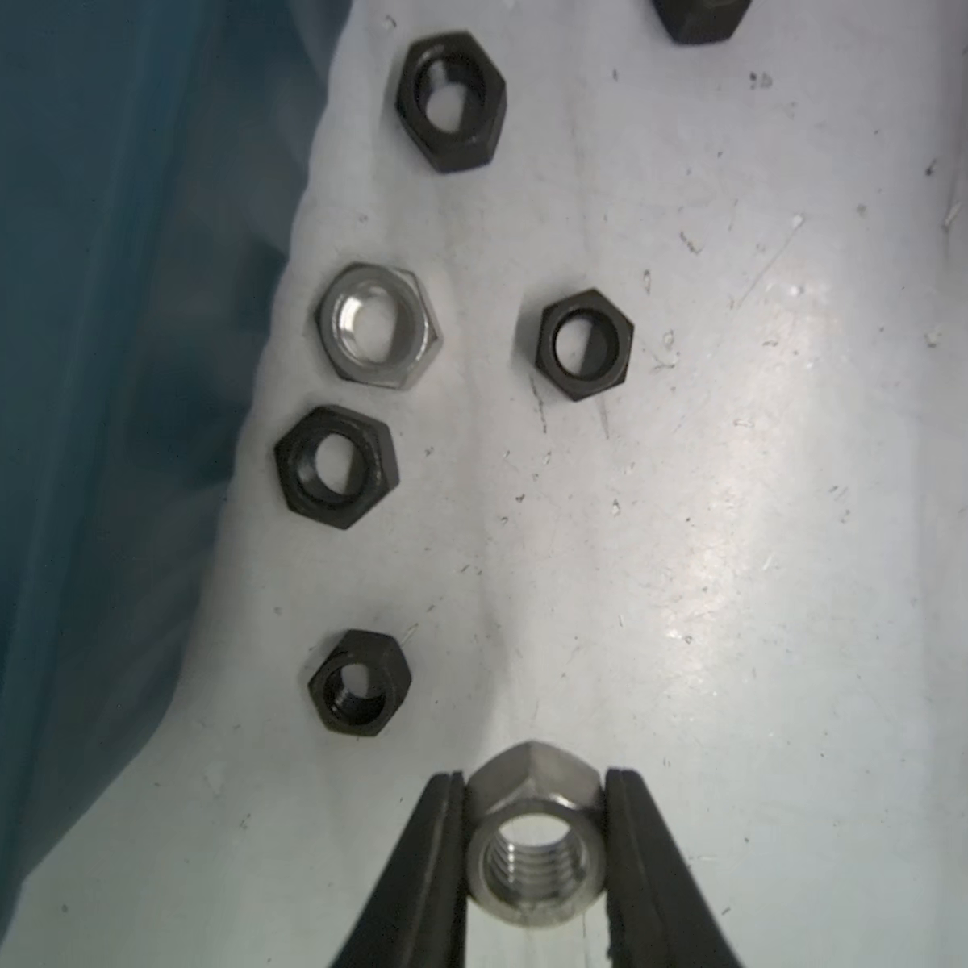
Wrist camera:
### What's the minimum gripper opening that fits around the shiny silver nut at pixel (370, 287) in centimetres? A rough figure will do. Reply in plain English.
To fit around the shiny silver nut at pixel (370, 287), the fingers should spread 3 cm.

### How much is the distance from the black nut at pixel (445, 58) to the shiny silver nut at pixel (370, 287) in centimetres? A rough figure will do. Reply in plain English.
The black nut at pixel (445, 58) and the shiny silver nut at pixel (370, 287) sit about 4 cm from each other.

